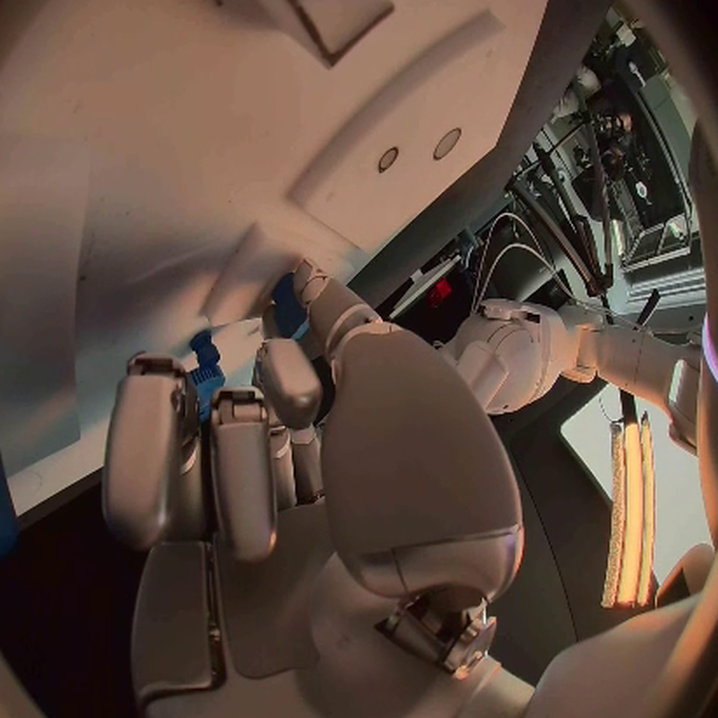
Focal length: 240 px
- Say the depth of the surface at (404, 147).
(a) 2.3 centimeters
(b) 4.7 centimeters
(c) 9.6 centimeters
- (c)
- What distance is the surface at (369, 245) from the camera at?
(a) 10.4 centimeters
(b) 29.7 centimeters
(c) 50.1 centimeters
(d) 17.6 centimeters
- (d)
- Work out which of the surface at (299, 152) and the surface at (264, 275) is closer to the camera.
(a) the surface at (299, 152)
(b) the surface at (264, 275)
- (a)
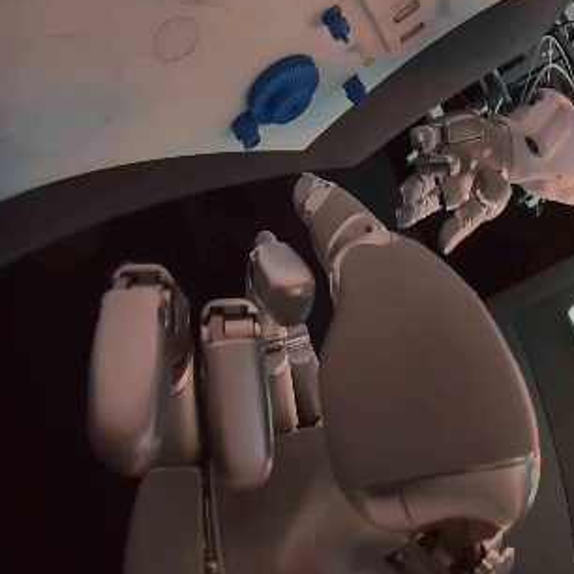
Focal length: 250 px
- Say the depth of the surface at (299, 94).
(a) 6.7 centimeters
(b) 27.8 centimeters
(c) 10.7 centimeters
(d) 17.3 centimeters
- (d)
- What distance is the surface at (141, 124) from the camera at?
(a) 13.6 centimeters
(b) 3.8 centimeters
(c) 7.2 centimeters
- (a)
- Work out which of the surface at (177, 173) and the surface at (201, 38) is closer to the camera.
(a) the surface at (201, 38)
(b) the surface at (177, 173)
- (a)
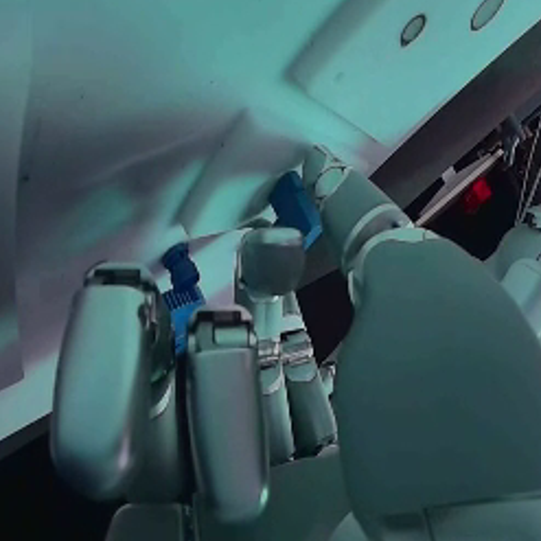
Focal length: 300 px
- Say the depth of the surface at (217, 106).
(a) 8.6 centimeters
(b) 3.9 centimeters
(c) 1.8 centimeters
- (a)
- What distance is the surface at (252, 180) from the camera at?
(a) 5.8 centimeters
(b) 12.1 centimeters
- (b)
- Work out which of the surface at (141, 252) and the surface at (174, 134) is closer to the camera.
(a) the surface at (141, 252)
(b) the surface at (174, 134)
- (b)
